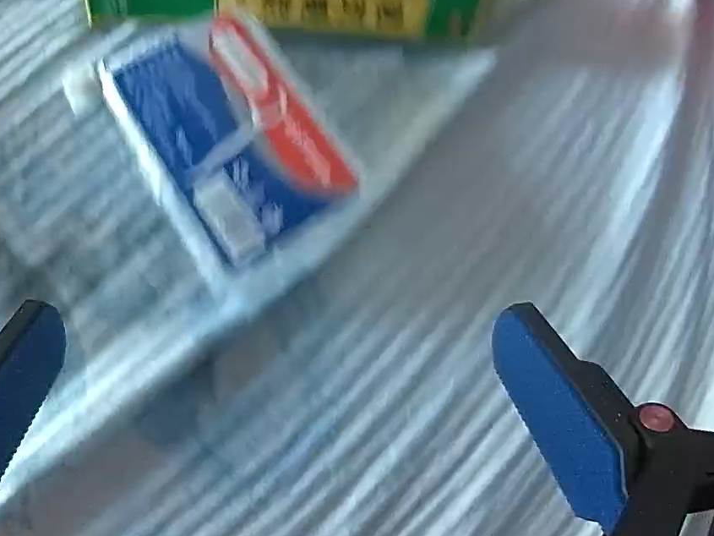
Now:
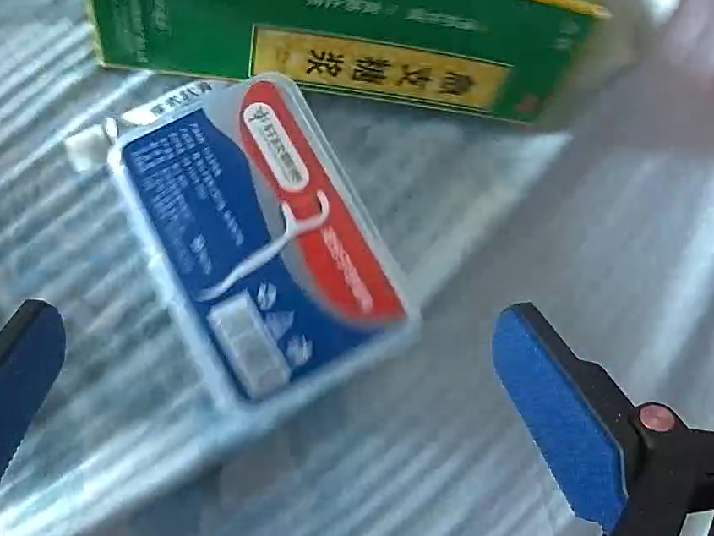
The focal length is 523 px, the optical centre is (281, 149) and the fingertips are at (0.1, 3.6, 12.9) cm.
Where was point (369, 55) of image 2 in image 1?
out of view
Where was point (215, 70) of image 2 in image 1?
[186, 12]
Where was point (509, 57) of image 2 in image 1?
out of view
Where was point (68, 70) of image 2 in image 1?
[60, 33]
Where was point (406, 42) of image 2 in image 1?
out of view
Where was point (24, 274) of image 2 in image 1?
[27, 204]
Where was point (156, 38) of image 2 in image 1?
out of view
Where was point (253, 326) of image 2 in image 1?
[232, 204]
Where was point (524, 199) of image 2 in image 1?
[463, 103]
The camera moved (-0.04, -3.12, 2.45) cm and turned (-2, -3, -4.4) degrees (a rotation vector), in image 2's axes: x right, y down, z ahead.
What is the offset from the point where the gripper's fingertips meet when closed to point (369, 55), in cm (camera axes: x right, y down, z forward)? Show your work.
Match in image 1: out of view, so can't triangulate
Estimated depth ≈ 14.4 cm
Right of the camera = (x - centre x) * depth / focal length = (369 - 281) * 14.4 / 523 = 2.4 cm
Down from the camera = (y - centre y) * depth / focal length = (55 - 149) * 14.4 / 523 = -2.6 cm
From the fingertips = (right, down, depth) - fingertips = (2.4, -2.6, 14.4) - (0.1, 3.6, 12.9) = (2.3, -6.2, 1.5) cm
Would closing now pinch that exact spot? no
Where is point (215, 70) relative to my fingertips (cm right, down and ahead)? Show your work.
Match in image 1: (186, 12)
Lens distortion: small
Corrected for the turn = (186, 12) rotated by (2, 3, 4.4) degrees = (225, -12)
Disparity in y = -12 - 70 = -82 px
Pixels from centre = -12 - 149 = -161 px
Depth = (focal length * move down - pixels from centre * move ahead) / disparity = (523 * (-3.12) - (-161) * 2.45) / (-82) = (-1631.76 - (-394.45)) / (-82) = -1237.31 / (-82) = 15.1 cm
Right of the camera = (x - centre x) * depth / focal length = (215 - 281) * 15.1 / 523 = -1.9 cm
Down from the camera = (y - centre y) * depth / focal length = (70 - 149) * 15.1 / 523 = -2.3 cm
From the fingertips = (right, down, depth) - fingertips = (-1.9, -2.3, 15.1) - (0.1, 3.6, 12.9) = (-2.0, -5.9, 2.2) cm
Would closing now pinch that exact spot? no
